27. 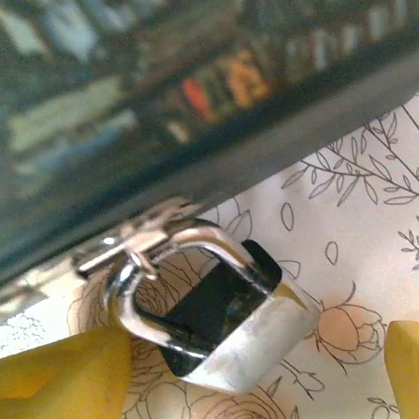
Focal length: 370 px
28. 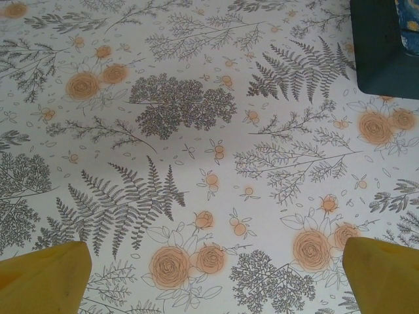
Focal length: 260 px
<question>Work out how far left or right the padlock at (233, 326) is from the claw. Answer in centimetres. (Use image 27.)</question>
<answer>0.6 cm left</answer>
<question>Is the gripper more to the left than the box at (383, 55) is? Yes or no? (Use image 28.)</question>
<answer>Yes</answer>
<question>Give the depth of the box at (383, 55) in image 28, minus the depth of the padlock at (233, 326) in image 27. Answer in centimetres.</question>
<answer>20.7 cm</answer>
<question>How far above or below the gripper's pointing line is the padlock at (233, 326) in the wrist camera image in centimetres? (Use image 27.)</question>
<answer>1.4 cm up</answer>
